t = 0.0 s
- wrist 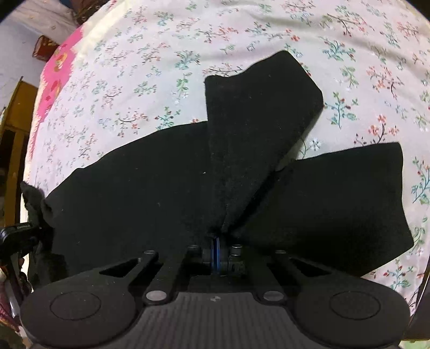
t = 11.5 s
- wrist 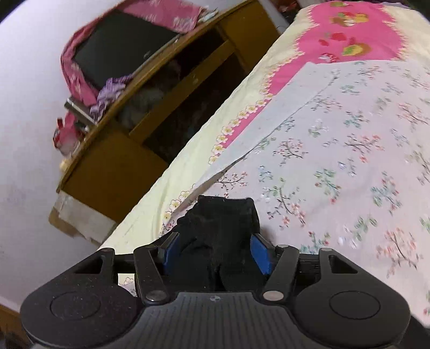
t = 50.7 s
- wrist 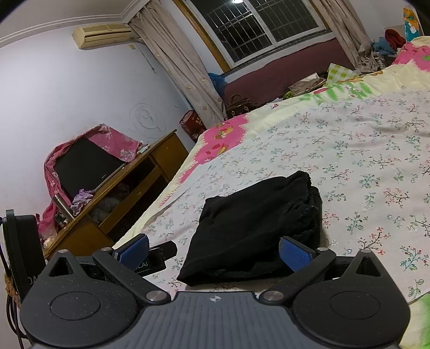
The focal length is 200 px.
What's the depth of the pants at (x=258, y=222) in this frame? approx. 0.330 m
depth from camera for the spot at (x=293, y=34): approx. 1.590 m
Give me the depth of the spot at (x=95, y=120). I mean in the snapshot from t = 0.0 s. approx. 0.324 m
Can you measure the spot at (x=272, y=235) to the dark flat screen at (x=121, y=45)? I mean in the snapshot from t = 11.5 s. approx. 1.002 m
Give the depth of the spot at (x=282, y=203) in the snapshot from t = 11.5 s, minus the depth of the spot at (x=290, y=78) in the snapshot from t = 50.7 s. -1.497 m
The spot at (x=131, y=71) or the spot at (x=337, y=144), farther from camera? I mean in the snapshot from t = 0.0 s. the spot at (x=131, y=71)
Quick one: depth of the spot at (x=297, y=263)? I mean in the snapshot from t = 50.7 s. approx. 0.099 m
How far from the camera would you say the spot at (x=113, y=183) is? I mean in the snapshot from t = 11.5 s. approx. 0.694 m
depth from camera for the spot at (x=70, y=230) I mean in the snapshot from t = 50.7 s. approx. 0.786 m
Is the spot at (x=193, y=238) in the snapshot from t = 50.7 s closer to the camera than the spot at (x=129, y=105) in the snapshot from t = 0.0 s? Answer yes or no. no
